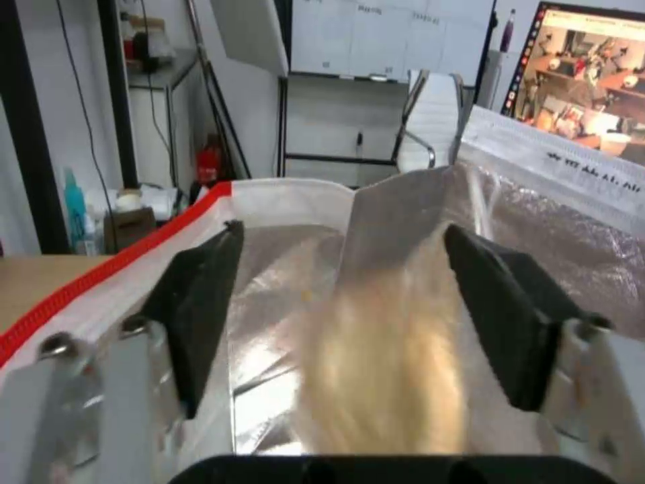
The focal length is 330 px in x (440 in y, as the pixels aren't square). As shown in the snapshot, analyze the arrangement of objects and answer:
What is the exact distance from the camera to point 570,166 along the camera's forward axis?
232 mm

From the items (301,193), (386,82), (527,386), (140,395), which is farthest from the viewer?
(386,82)

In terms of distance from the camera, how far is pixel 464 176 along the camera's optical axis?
26.7 cm

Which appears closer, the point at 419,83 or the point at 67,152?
the point at 67,152

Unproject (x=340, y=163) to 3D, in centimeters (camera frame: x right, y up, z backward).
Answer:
(16.1, 53.8, -302.5)

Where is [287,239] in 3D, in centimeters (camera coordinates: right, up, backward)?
(-2.9, 0.1, -26.3)

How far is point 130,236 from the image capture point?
958mm

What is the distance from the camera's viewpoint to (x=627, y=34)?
36.41 inches

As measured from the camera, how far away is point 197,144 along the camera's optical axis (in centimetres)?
248.0

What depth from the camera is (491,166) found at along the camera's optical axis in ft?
0.851

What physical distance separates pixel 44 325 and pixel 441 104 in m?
2.510

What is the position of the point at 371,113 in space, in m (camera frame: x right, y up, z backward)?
(0.437, 0.860, -2.959)

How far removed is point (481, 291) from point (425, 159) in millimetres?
2148

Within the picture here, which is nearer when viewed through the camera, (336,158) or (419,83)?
(419,83)

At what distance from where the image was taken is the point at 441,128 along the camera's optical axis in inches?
92.81

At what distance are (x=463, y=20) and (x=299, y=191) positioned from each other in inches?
117.64

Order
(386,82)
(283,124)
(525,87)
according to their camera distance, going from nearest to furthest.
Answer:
(525,87)
(283,124)
(386,82)

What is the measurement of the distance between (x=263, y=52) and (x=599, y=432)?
1706 millimetres

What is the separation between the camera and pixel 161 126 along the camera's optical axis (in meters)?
1.646

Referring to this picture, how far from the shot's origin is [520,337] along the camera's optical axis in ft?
0.278

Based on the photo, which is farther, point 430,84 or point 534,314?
point 430,84

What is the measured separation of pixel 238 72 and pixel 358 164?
1203 millimetres

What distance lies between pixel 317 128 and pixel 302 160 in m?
0.259
